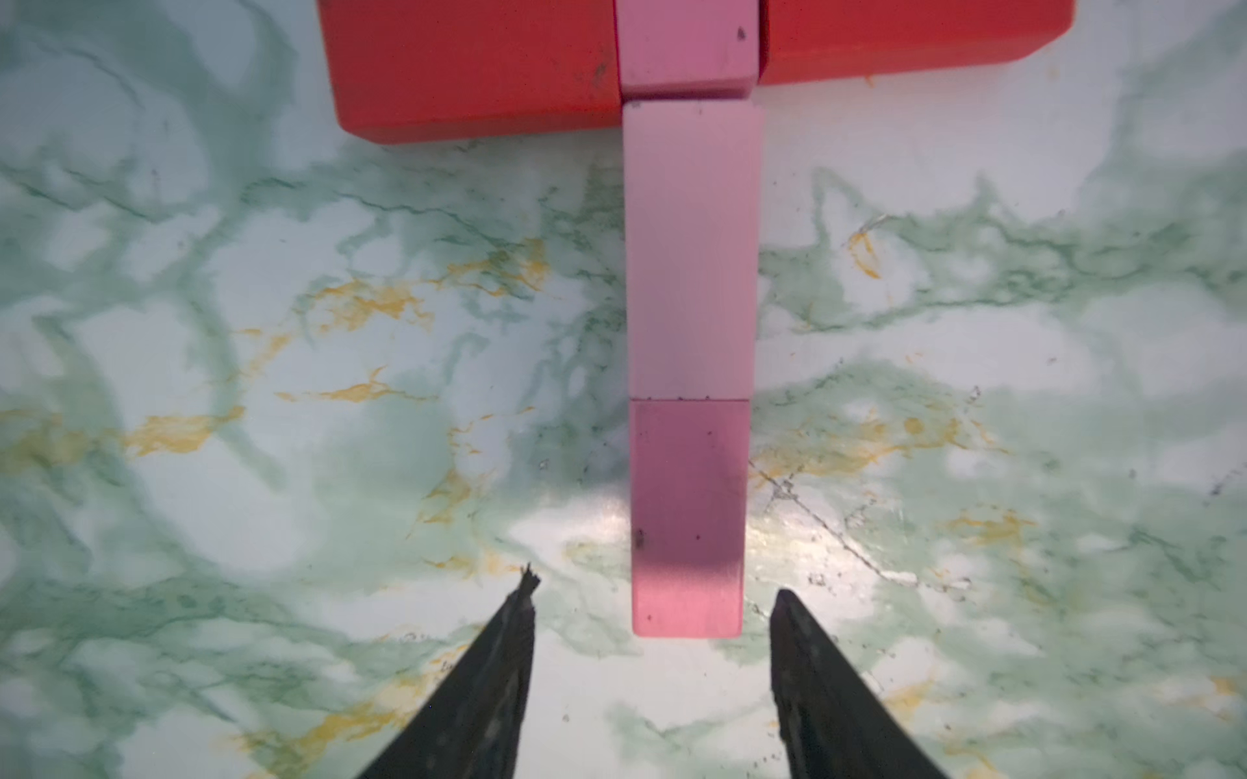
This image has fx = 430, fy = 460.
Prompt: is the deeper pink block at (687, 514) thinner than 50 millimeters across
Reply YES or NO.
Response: YES

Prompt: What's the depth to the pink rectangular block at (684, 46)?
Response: 88 millimeters

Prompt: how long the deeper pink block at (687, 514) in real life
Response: 59 millimeters

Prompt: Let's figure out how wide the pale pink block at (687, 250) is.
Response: 29 millimeters

